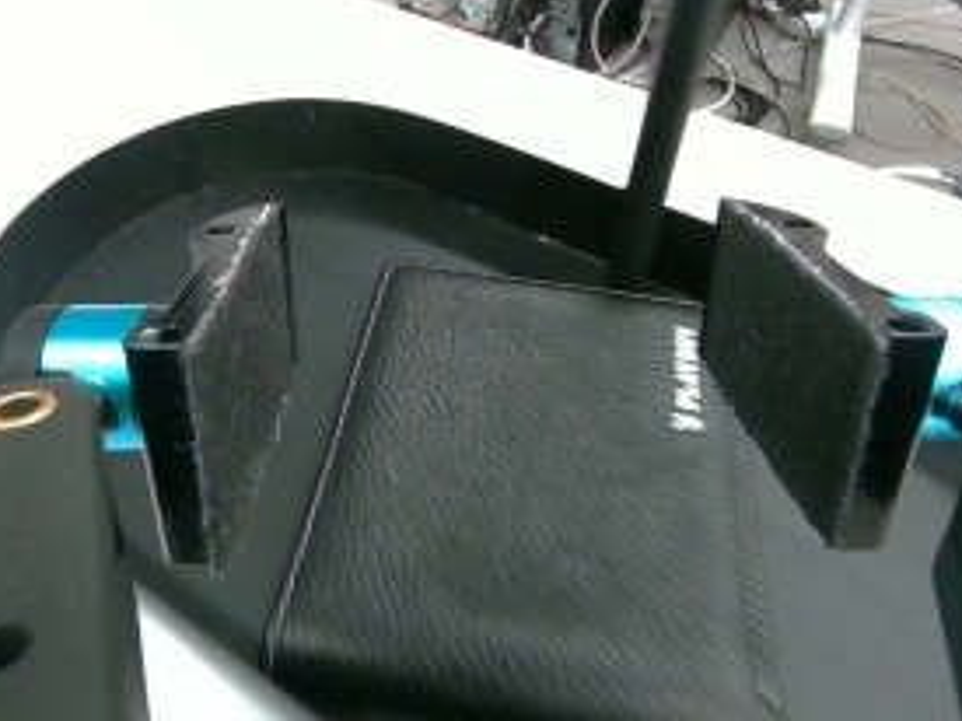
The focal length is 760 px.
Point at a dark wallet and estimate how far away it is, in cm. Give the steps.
Location: (526, 579)
Opposite edges: (316, 491), (750, 491)
Size in pixels = 750 - 316 = 434 px
True size ≈ 9.4 cm
Depth = focal length · true size / size in pixels = 760 · 9.4 / 434 = 16.5 cm
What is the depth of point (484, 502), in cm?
16.2
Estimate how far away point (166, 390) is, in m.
0.076
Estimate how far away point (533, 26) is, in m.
1.483
